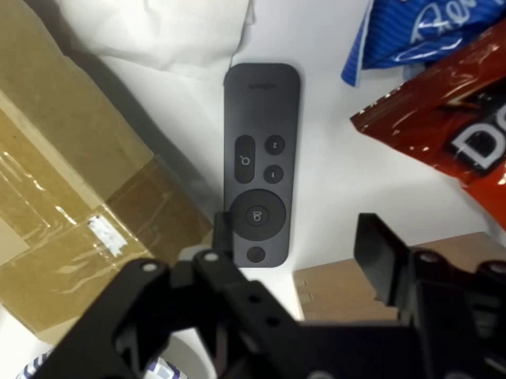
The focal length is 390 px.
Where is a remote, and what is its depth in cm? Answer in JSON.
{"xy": [262, 108], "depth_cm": 24.0}
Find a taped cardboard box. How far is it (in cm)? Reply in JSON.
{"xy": [56, 128], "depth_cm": 17.8}
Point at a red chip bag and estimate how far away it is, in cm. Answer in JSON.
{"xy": [480, 138], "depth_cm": 18.1}
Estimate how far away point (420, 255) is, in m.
0.125
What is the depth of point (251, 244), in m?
0.272
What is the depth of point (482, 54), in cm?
16.3
